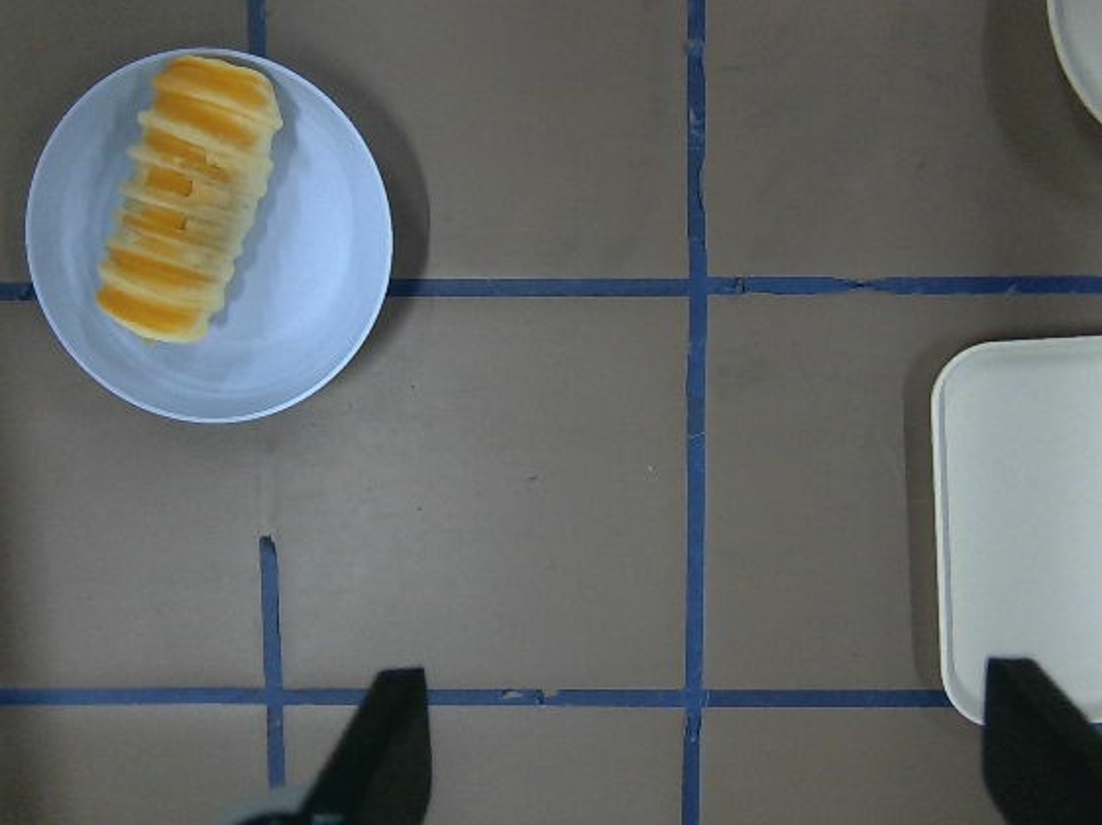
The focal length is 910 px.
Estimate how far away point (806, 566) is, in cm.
52.8
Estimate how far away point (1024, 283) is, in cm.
51.3
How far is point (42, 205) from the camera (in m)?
0.492
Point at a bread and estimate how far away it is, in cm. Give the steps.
Pixel: (193, 187)
Opposite edges: (155, 338), (224, 62)
Apparent size = sqrt((224 - 155)^2 + (338 - 62)^2) = 284 px
Real size ≈ 14.9 cm
Depth = focal length * real size / apparent size = 910 * 14.9 / 284 = 47.7 cm
